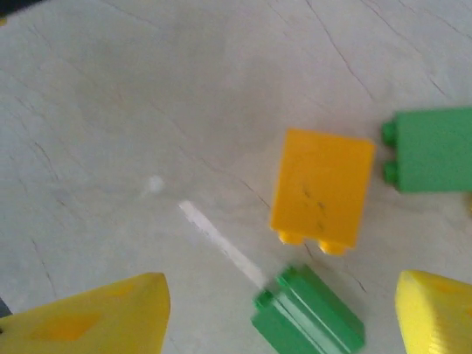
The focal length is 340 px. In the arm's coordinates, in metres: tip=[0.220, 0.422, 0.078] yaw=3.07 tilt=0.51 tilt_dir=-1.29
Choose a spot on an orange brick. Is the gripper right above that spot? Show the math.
Orange brick: at (321, 191)
Spot straight below the gripper: (307, 239)
Gap right in the picture ≈ 0.009 m
Gap up in the picture ≈ 0.025 m
Picture right, in the arm's axes = (cos(yaw), sin(yaw)) = (cos(3.07), sin(3.07)) = (-0.997, 0.072)
Picture up, in the arm's axes = (-sin(yaw), cos(yaw)) = (-0.072, -0.997)
Move = gap right × picture right + gap up × picture up = 0.009 × (-0.997, 0.072) + 0.025 × (-0.072, -0.997) = (-0.011, -0.024) m
Target = tip + move = (0.220, 0.422) + (-0.011, -0.024) = (0.209, 0.398) m
Length of the move = √((-0.011)² + (-0.024)²) = 0.026 m
Lined up (within 0.02 m)? 0.026 ≥ 0.02, so no
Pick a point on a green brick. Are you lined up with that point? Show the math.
Green brick: at (308, 317)
Spot straight below the gripper: (307, 239)
Gap right in the picture ≈ 0.002 m
Gap up in the picture ≈ -0.029 m
Picture right, in the arm's axes = (cos(yaw), sin(yaw)) = (cos(3.07), sin(3.07)) = (-0.997, 0.072)
Picture up, in the arm's axes = (-sin(yaw), cos(yaw)) = (-0.072, -0.997)
Move = gap right × picture right + gap up × picture up = 0.002 × (-0.997, 0.072) + (-0.029) × (-0.072, -0.997) = (0.000, 0.029) m
Target = tip + move = (0.220, 0.422) + (0.000, 0.029) = (0.220, 0.451) m
Length of the move = √(0.000² + 0.029²) = 0.029 m
Lined up (within 0.02 m)? 0.029 ≥ 0.02, so no
